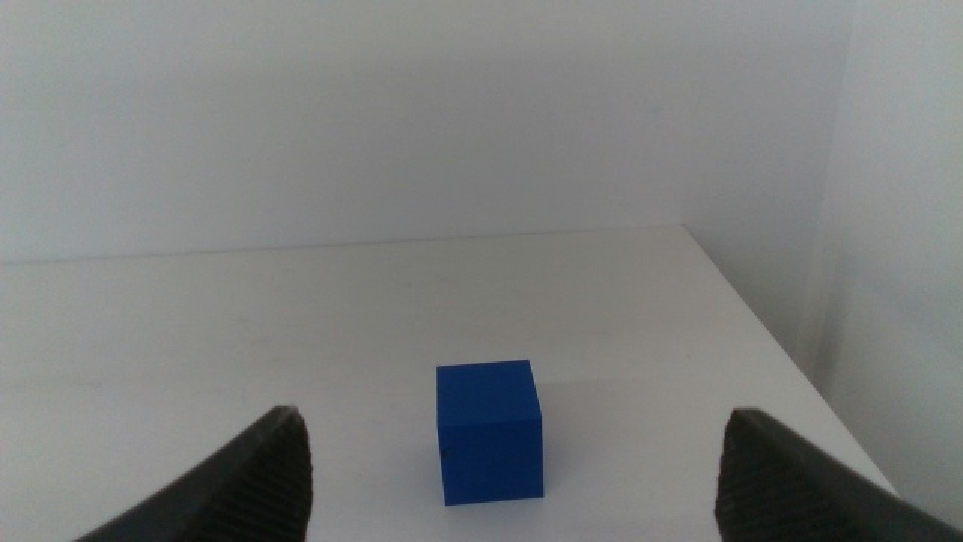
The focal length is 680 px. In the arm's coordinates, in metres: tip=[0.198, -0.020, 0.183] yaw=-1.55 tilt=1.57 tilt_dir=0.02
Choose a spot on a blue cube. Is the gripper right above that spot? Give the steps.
Blue cube: at (489, 413)
Spot straight below the gripper: below the image
Offset right in the image ≈ -0.011 m
Offset up in the image ≈ 0.176 m
Image right, in the arm's axes = (cos(yaw), sin(yaw)) = (cos(-1.55), sin(-1.55)) = (0.021, -1.000)
Image up, in the arm's axes = (-sin(yaw), cos(yaw)) = (1.000, 0.021)
Move = offset right · image right + offset up · image up = -0.011 · (0.021, -1.000) + 0.176 · (1.000, 0.021) = (0.176, 0.015) m
New position = tip + move = (0.198, -0.020) + (0.176, 0.015) = (0.374, -0.005) m
Distance to move = √(0.176² + 0.015²) = 0.177 m
Lined up (within 0.02 m)? 0.177 ≥ 0.02, so no
